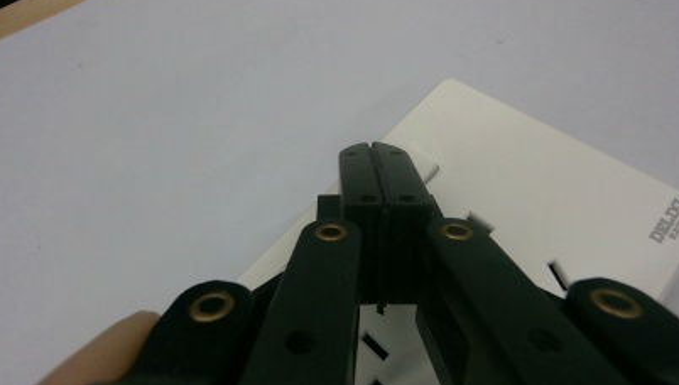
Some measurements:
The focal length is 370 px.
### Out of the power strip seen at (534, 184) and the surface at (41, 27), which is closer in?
The power strip seen at (534, 184), by the look of it.

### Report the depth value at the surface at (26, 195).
It's 0.178m away.

